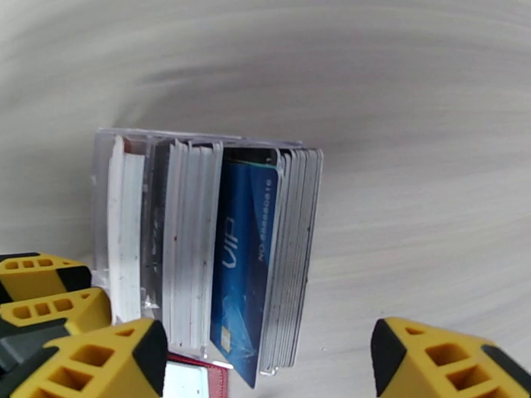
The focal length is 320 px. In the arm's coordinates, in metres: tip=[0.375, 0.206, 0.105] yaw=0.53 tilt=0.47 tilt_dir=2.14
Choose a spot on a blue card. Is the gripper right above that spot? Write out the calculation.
Blue card: at (239, 272)
Where the gripper would land: (282, 318)
Offset right in the image ≈ -0.016 m
Offset up in the image ≈ 0.014 m
Image right, in the arm's axes = (cos(yaw), sin(yaw)) = (cos(0.53), sin(0.53)) = (0.863, 0.506)
Image up, in the arm's axes = (-sin(yaw), cos(yaw)) = (-0.506, 0.863)
Move = offset right × image right + offset up × image up = -0.016 × (0.863, 0.506) + 0.014 × (-0.506, 0.863) = (-0.021, 0.004) m
New position = tip + move = (0.375, 0.206) + (-0.021, 0.004) = (0.354, 0.210) m
Length of the move = √((-0.021)² + 0.004²) = 0.021 m
Lined up (within 0.02 m)? 0.021 ≥ 0.02, so no
